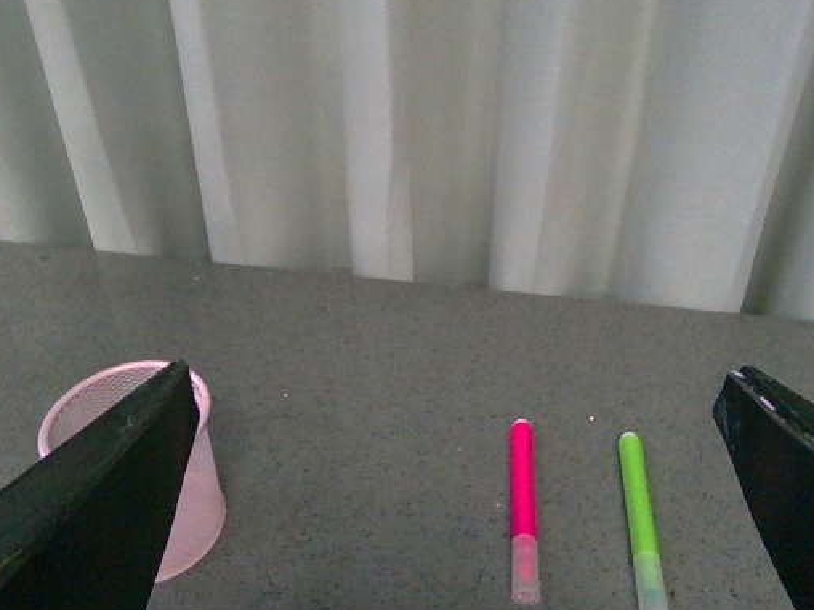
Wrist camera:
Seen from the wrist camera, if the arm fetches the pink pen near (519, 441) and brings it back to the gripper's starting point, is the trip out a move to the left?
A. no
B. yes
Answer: A. no
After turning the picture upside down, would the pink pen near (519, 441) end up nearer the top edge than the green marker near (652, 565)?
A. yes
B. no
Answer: B. no
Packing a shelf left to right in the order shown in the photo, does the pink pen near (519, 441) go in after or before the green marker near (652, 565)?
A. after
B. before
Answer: B. before
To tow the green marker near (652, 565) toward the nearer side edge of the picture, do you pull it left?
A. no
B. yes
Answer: A. no
